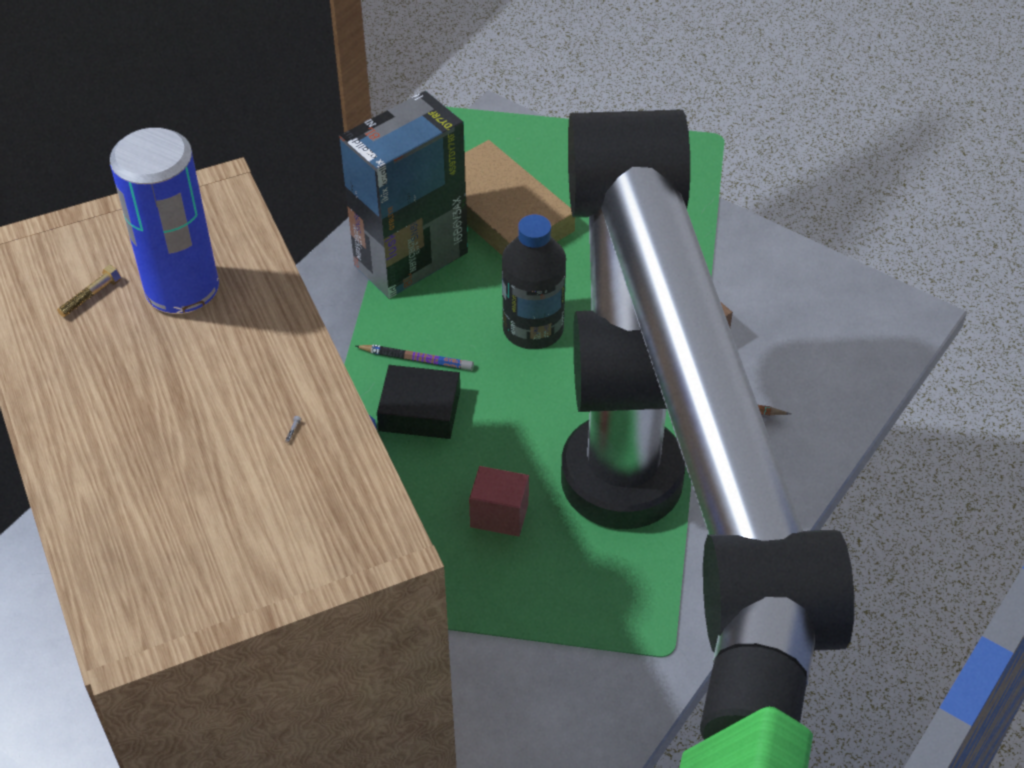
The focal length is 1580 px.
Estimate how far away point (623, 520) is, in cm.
139.6
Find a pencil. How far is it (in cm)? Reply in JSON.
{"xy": [418, 356], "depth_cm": 152.9}
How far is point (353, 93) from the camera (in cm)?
283.1
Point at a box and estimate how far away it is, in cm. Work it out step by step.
Position in the image: (406, 192)
Edge pixels: (347, 201), (465, 188)
Apparent span = sqrt((465 - 347)^2 + (201 - 188)^2) = 119 px
Actual span ≈ 11.6 cm
Depth = focal length * actual span / apparent span = 1580 * 11.6 / 119 = 154.0 cm
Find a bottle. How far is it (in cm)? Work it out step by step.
Position in the image: (533, 286)
Edge pixels: (502, 282), (565, 282)
Apparent span = 565 - 502 = 63 px
Actual span ≈ 5.9 cm
Depth = focal length * actual span / apparent span = 1580 * 5.9 / 63 = 148.0 cm
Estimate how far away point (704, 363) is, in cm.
117.5
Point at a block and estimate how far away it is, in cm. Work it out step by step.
Position in the image: (499, 501)
Edge pixels: (493, 531), (504, 470)
Apparent span = sqrt((504 - 493)^2 + (531 - 470)^2) = 62 px
Actual span ≈ 5.6 cm
Depth = focal length * actual span / apparent span = 1580 * 5.6 / 62 = 142.7 cm
